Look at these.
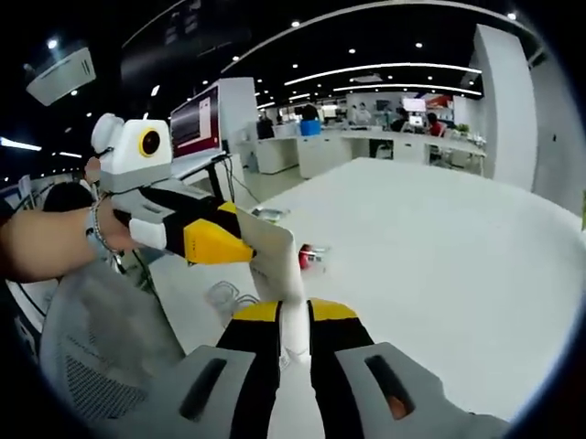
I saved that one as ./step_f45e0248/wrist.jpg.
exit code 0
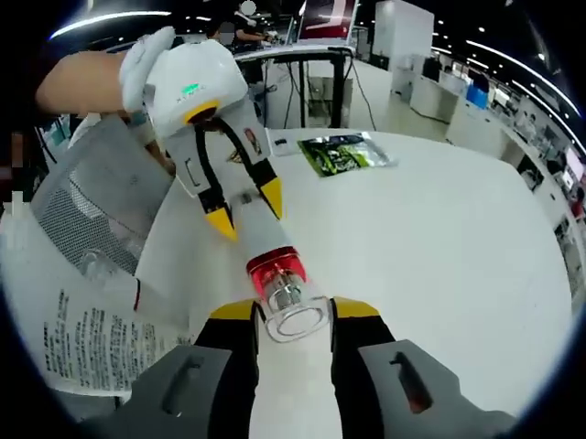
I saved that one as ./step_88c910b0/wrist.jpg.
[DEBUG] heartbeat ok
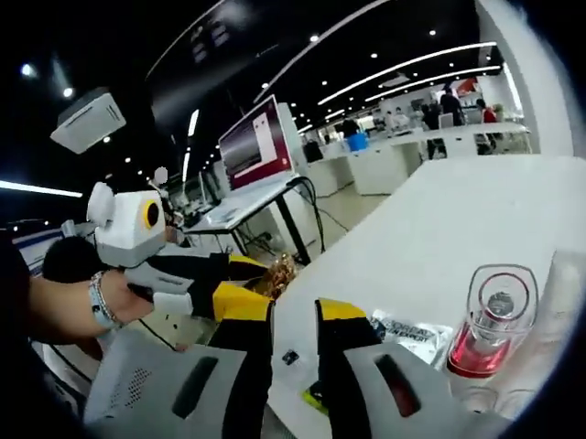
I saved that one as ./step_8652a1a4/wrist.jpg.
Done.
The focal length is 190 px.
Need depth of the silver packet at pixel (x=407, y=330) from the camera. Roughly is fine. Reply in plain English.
From where the picture was taken, the silver packet at pixel (x=407, y=330) is about 181 millimeters away.
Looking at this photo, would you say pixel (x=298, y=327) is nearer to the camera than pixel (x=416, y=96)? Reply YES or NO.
YES
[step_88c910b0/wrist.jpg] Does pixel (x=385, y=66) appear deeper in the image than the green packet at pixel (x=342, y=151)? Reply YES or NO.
YES
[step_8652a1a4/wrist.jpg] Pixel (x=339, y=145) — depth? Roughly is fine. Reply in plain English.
In camera coordinates, pixel (x=339, y=145) has a depth of 3218 millimeters.
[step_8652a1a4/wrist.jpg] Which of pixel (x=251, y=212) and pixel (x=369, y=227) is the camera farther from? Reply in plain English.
Ranking pixel (x=251, y=212) and pixel (x=369, y=227) by depth, the farther comes out as pixel (x=369, y=227).
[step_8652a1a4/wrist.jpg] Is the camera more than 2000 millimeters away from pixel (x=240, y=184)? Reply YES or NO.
NO
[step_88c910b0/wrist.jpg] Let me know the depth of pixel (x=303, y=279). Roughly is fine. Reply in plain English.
Pixel (x=303, y=279) appears at a camera distance of 107 millimeters.
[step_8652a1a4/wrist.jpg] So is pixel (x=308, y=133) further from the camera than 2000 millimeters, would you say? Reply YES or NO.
YES
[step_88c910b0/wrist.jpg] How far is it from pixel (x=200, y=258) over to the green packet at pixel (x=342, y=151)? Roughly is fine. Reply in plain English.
The 3D distance between pixel (x=200, y=258) and the green packet at pixel (x=342, y=151) comes to 284 millimeters.
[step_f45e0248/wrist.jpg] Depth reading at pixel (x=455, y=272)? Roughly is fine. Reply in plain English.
The camera is separated from pixel (x=455, y=272) by 242 millimeters.
